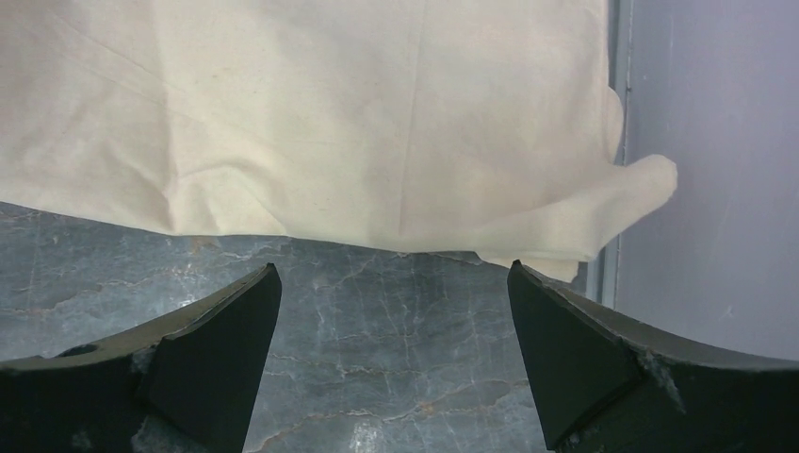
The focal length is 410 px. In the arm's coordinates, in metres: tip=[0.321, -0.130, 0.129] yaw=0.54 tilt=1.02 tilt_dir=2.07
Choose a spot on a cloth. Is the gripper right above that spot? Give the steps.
Cloth: pixel (398, 125)
Going straight down, the gripper lands at: (384, 277)
Gap right in the picture ≈ 0.006 m
Gap up in the picture ≈ 0.084 m
Picture right, in the arm's axes = (cos(yaw), sin(yaw)) = (cos(0.54), sin(0.54)) = (0.858, 0.514)
Picture up, in the arm's axes = (-sin(yaw), cos(yaw)) = (-0.514, 0.858)
Move = gap right · picture right + gap up · picture up = 0.006 · (0.858, 0.514) + 0.084 · (-0.514, 0.858) = (-0.038, 0.075) m
Goal = tip + move = (0.321, -0.130) + (-0.038, 0.075) = (0.283, -0.055) m
Distance to move = √((-0.038)² + 0.075²) = 0.084 m
Lined up (within 0.02 m)? 0.084 ≥ 0.02, so no
